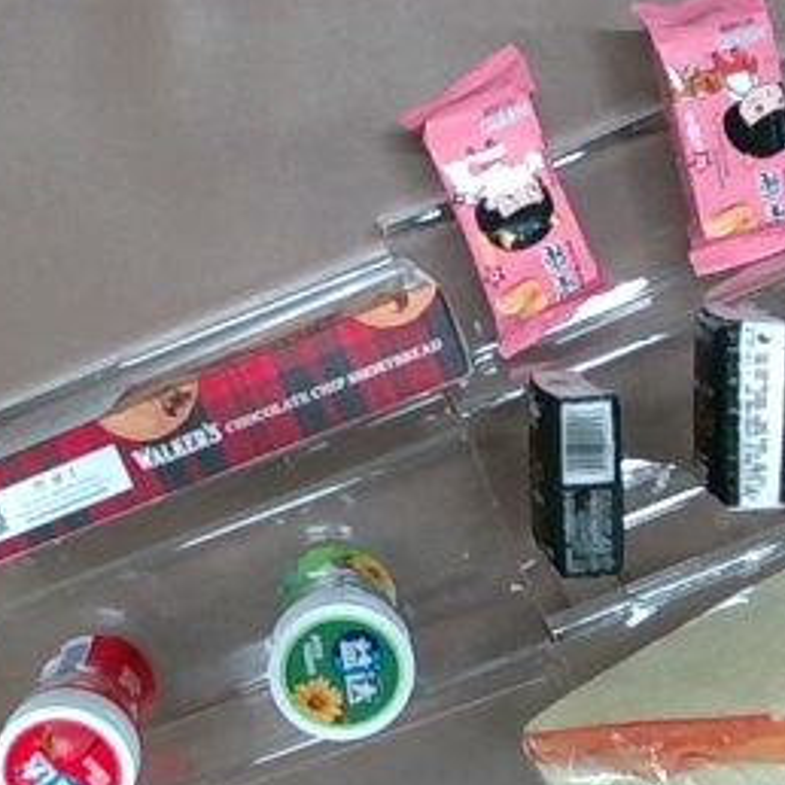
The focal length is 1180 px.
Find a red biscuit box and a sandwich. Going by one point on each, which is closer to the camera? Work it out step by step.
Red biscuit box: pixel (390, 351), depth: about 47.2 cm
Sandwich: pixel (774, 716), depth: about 37.7 cm
Depths: 37.7 < 47.2
Closer to the camera: sandwich
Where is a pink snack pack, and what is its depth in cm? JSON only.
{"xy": [713, 41], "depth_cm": 49.2}
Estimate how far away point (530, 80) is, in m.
0.507
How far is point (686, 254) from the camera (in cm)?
56.8
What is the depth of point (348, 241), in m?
0.574
